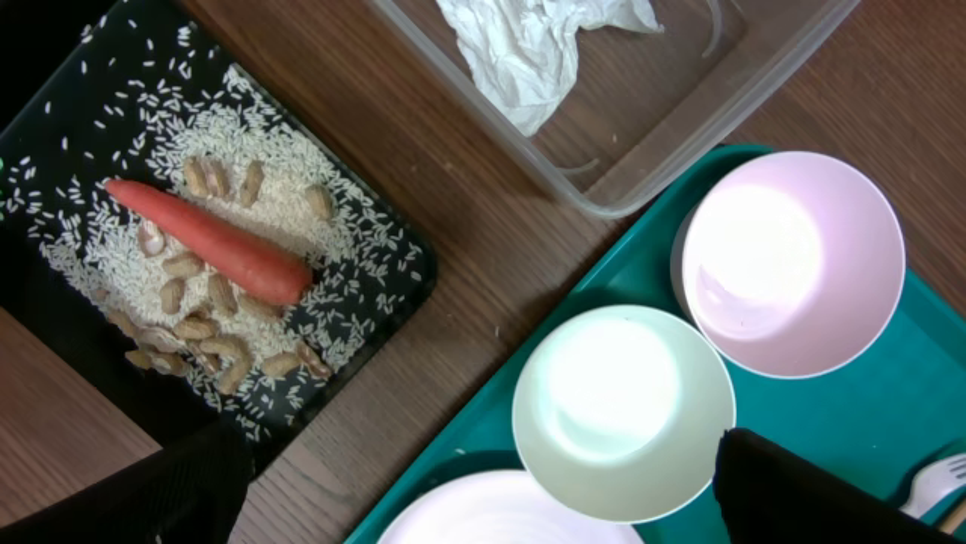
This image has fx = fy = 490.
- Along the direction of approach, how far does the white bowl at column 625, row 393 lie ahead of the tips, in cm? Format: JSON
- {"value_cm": 16.3}
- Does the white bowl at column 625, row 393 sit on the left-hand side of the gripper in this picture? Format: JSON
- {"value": false}
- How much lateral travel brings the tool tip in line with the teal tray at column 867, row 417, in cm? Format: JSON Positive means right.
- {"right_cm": 24.3}
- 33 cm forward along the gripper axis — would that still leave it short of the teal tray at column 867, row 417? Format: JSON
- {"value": false}
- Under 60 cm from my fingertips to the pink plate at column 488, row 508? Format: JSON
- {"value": true}
